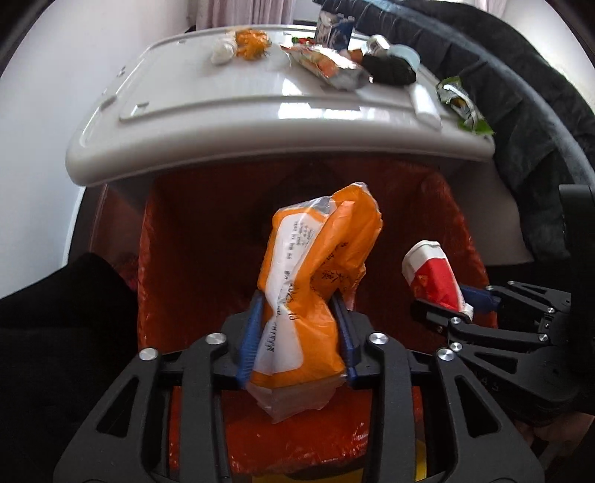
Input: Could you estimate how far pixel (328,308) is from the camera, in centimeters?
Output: Pixel (328,308) sits about 10.1 centimeters away.
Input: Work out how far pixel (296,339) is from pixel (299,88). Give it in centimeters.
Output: ~25.2 centimeters
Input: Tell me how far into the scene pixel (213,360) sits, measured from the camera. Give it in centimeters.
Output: Roughly 6.8 centimeters.
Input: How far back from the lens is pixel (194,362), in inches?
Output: The depth is 2.5 inches.
